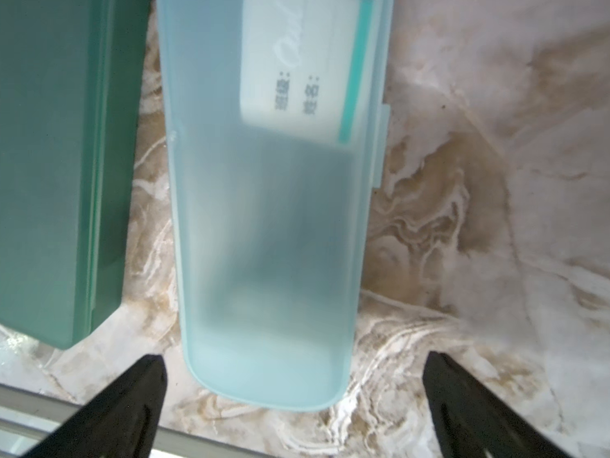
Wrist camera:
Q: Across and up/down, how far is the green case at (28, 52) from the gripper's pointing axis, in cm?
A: Move 8.7 centimeters to the left and 9.1 centimeters up.
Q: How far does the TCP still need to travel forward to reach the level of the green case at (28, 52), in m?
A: 0.037 meters in the pointing direction.
